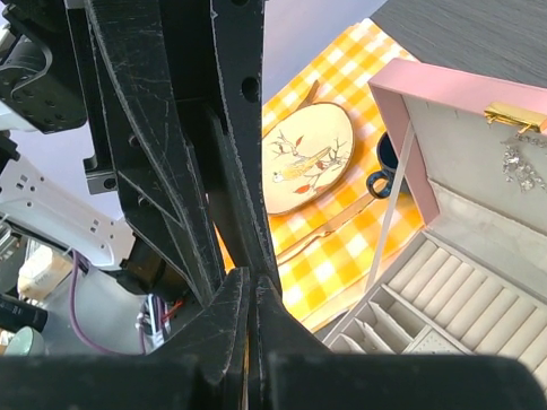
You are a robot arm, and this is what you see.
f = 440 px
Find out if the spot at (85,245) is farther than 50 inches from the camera no
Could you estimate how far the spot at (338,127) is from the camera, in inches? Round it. About 26 inches from the camera.
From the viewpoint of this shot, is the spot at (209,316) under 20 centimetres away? yes
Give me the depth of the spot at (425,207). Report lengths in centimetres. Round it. The spot at (425,207) sits about 41 centimetres away.
